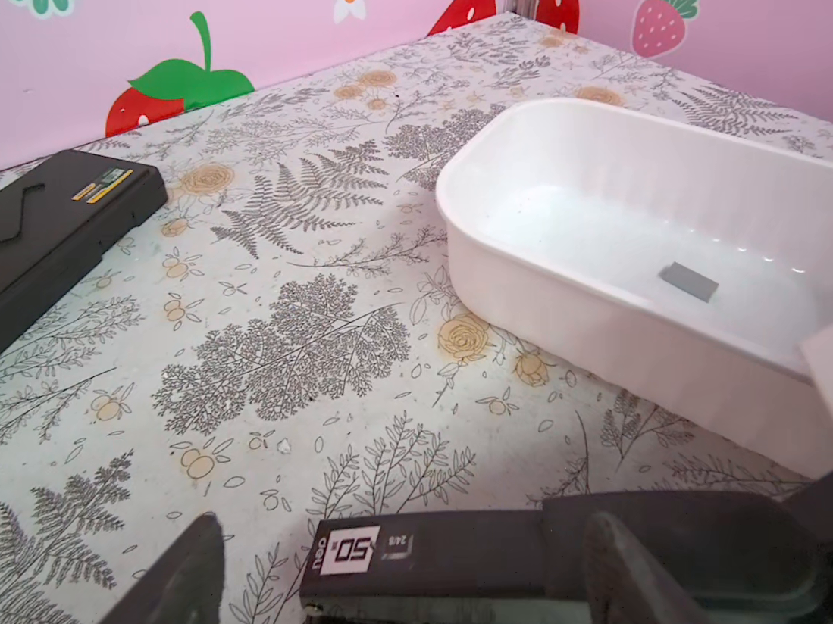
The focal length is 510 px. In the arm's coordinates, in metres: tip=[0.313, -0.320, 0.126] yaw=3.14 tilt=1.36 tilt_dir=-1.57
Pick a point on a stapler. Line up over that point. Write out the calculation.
Stapler: at (486, 552)
Where the gripper would land: below the image
Error right in the image ≈ 0.023 m
Error up in the image ≈ 0.025 m
Image right, in the arm's axes = (cos(yaw), sin(yaw)) = (cos(3.14), sin(3.14)) = (-1.000, 0.002)
Image up, in the arm's axes = (-sin(yaw), cos(yaw)) = (-0.002, -1.000)
Move = error right × image right + error up × image up = 0.023 × (-1.000, 0.002) + 0.025 × (-0.002, -1.000) = (-0.023, -0.025) m
New position = tip + move = (0.313, -0.320) + (-0.023, -0.025) = (0.290, -0.345) m
Distance to move = √((-0.023)² + (-0.025)²) = 0.034 m
Lined up to begin with (within 0.02 m)? 0.034 ≥ 0.02, so no
